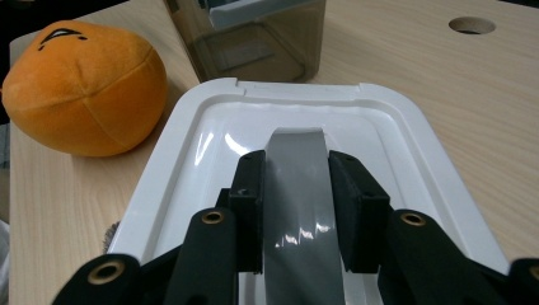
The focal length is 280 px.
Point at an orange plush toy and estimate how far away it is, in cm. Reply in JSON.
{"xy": [84, 85], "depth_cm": 19.1}
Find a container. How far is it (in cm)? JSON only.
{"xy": [252, 40], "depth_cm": 23.8}
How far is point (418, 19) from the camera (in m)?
0.36
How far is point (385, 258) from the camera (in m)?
0.07
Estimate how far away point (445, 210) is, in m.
0.13
